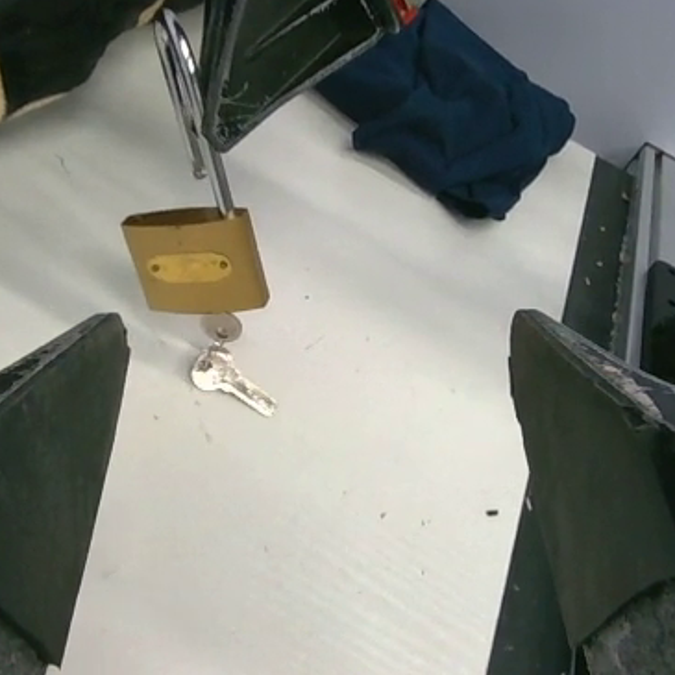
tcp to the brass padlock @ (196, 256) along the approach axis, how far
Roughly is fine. Estimated 11 cm.
